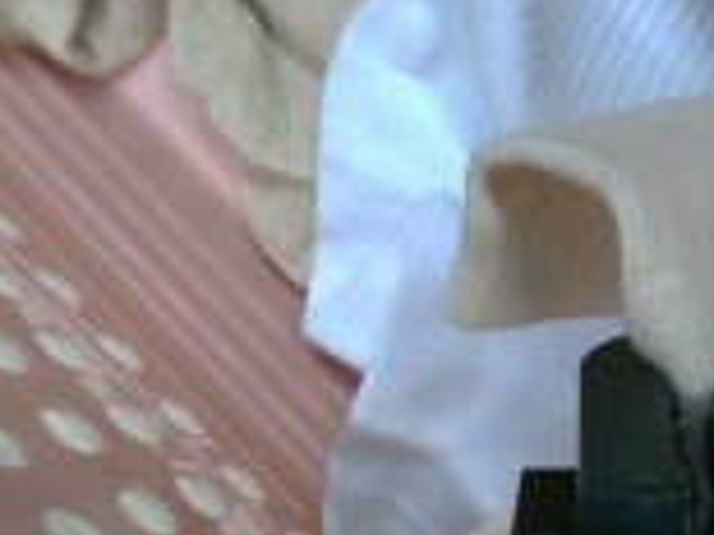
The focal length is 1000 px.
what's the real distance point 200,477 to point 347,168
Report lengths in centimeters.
Roughly 5.4 centimeters.

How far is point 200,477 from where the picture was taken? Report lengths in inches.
Its depth is about 6.3 inches.

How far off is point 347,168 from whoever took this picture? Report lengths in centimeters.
Point 347,168 sits about 17.1 centimeters away.

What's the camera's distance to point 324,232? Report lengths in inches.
I'd say 7.0 inches.

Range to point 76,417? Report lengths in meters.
Approximately 0.148 meters.

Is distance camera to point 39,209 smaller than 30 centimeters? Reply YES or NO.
YES

